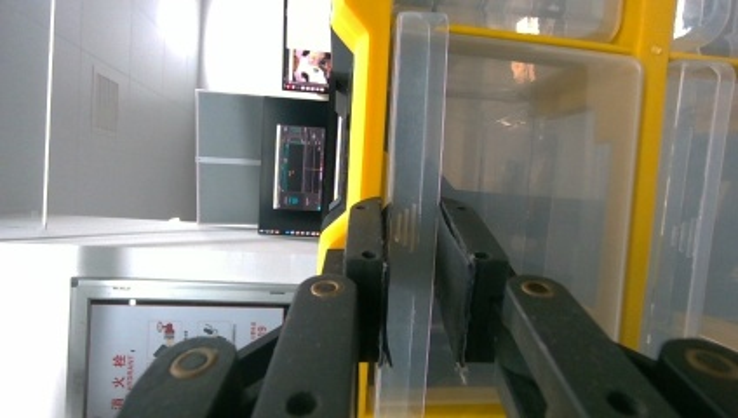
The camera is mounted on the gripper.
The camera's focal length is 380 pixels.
### Next: the spot at (404,63) or the spot at (312,175), which is closer to the camera?
the spot at (404,63)

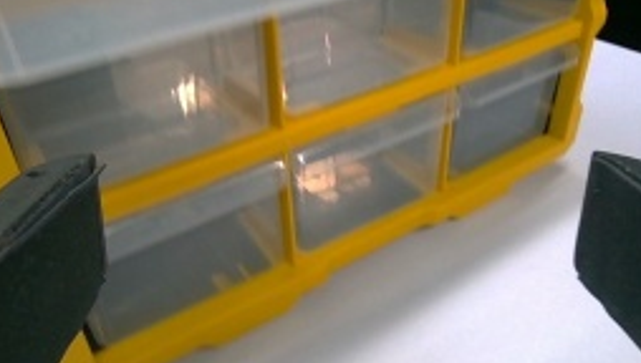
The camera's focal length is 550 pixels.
### Next: the spot at (546,180) or the spot at (432,127), which is closer to the camera?
the spot at (432,127)

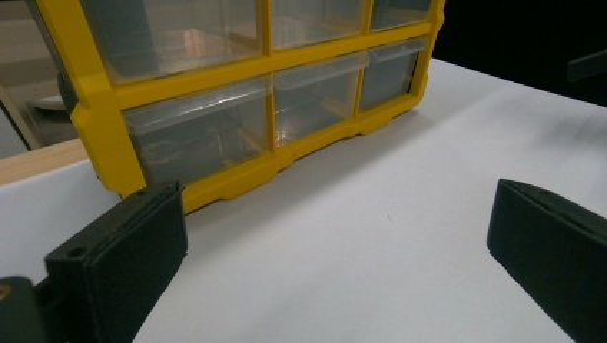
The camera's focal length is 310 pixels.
### Next: the spot at (211,136) or the spot at (69,60), which is closer to the camera?
the spot at (69,60)

